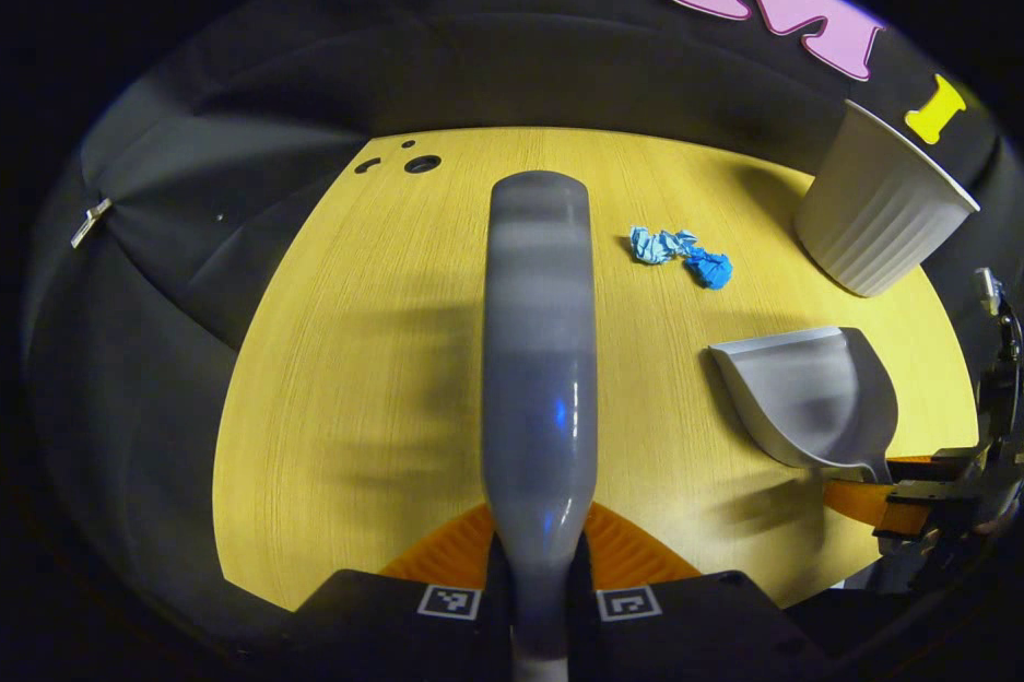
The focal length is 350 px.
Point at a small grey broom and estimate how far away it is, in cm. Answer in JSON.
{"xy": [539, 349], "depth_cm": 10.7}
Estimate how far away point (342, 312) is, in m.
0.288
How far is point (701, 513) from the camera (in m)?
0.213
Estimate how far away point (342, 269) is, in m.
0.315
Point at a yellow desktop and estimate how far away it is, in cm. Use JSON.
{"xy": [357, 381], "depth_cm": 25.3}
